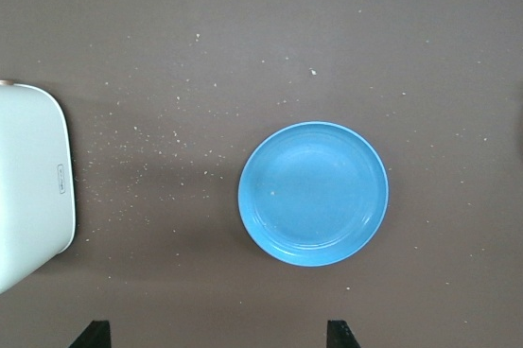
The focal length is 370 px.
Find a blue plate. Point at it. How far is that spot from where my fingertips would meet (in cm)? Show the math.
Where the fingertips would meet: pixel (220, 327), depth: about 16.4 cm
Blue plate: pixel (313, 193), depth: about 50.3 cm
Ahead = object depth - fingertip depth = 50.3 - 16.4 = 33.9 cm
Right of the fingertips: about 10.6 cm
Down from the fingertips: about -5.7 cm
Total distance = sqrt(ahead^2 + right^2 + down^2) = sqrt(33.9^2 + 10.6^2 + (-5.7)^2) = 36.0 cm
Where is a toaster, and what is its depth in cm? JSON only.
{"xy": [4, 191], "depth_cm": 35.6}
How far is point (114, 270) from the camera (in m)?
0.539
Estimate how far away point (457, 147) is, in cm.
49.4
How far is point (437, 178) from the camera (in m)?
0.504
